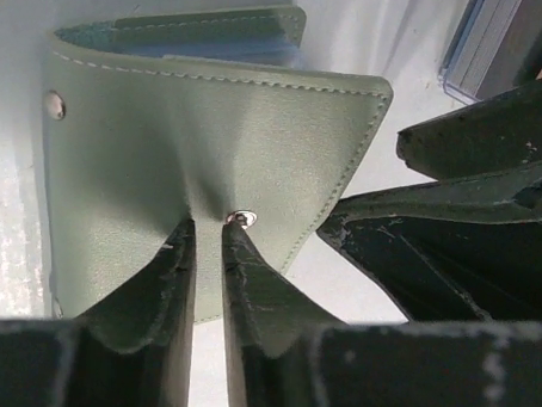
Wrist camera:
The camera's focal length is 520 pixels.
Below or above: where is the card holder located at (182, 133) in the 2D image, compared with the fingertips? Above.
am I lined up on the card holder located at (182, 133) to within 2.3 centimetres No.
